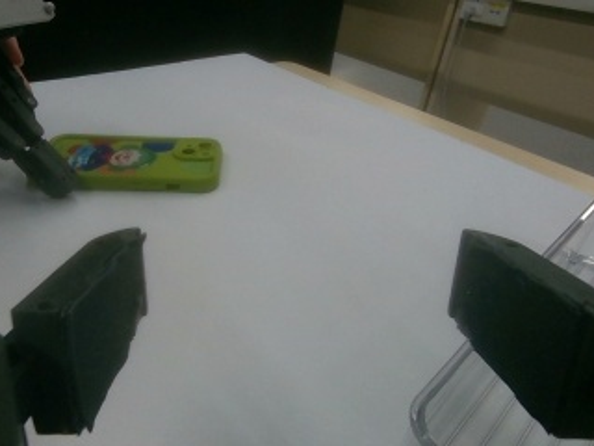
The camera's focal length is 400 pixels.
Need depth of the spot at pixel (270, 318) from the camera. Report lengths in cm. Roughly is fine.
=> 23 centimetres.
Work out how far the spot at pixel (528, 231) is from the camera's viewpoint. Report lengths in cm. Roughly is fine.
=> 33 centimetres.
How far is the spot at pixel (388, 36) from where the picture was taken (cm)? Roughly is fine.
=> 183 centimetres.
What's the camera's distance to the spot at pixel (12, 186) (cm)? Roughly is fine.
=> 30 centimetres.
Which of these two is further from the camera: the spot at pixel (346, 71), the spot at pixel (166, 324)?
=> The spot at pixel (346, 71).
